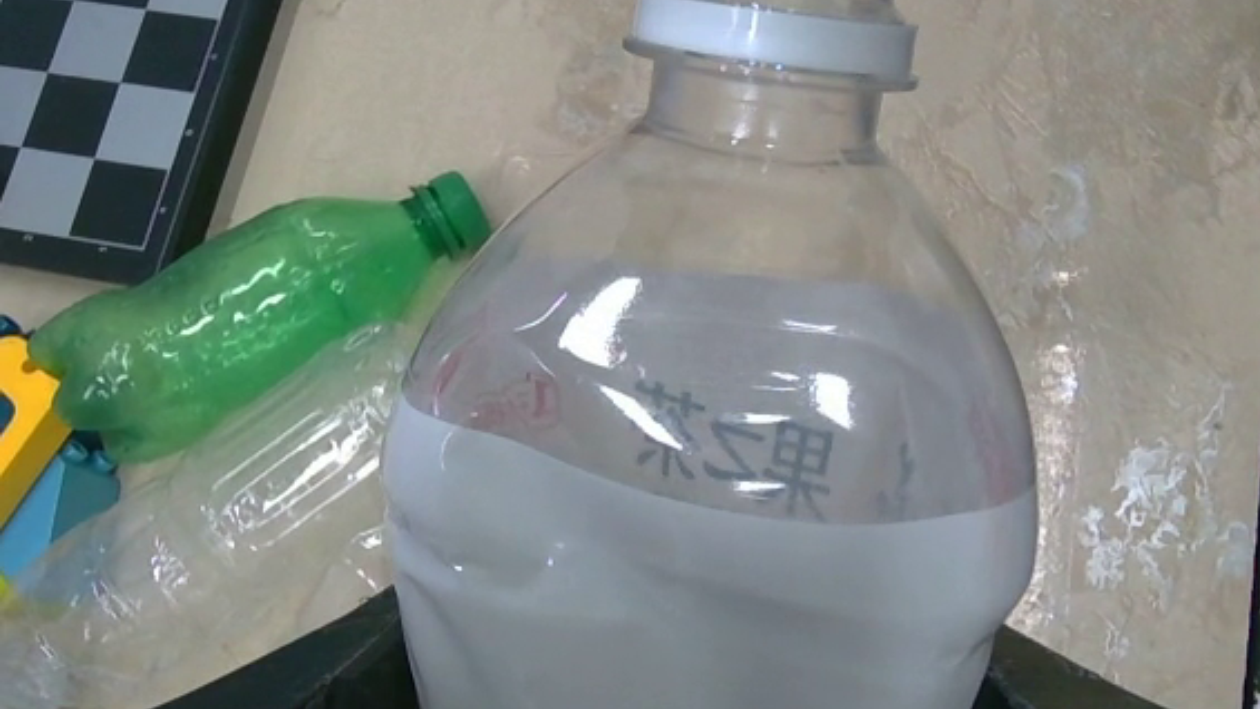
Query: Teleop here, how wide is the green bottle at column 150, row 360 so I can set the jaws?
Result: 2.1 inches
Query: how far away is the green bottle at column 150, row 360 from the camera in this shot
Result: 11.7 inches
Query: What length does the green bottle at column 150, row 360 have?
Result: 6.3 inches
